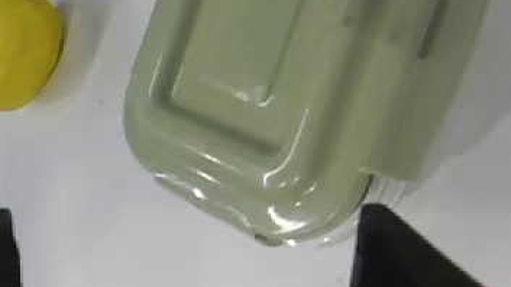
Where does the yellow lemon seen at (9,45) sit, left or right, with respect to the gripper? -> left
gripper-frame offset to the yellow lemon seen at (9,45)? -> left: 83 mm, down: 47 mm, forward: 242 mm
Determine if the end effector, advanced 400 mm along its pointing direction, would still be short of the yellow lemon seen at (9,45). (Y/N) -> N
